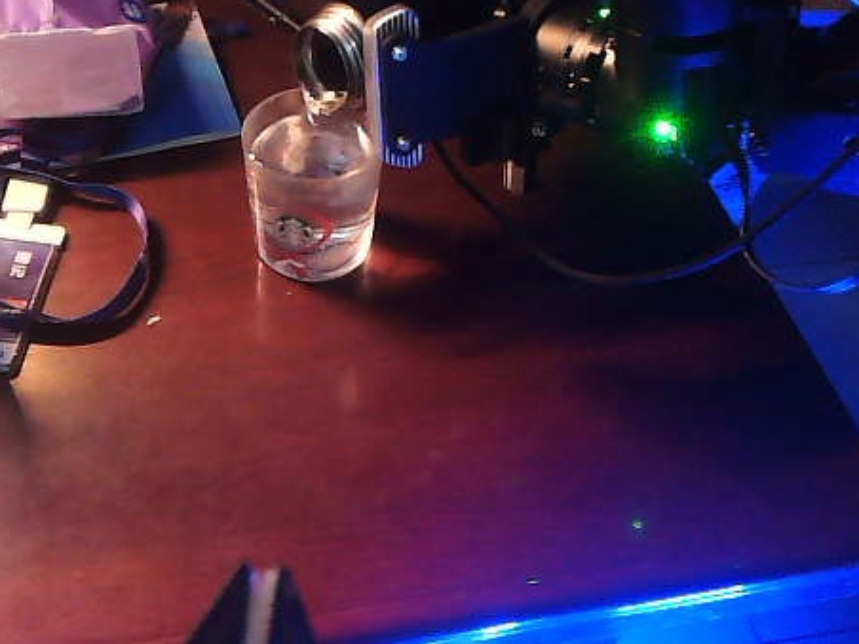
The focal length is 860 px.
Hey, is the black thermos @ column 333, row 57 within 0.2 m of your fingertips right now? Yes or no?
no

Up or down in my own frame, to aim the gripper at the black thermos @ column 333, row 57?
down

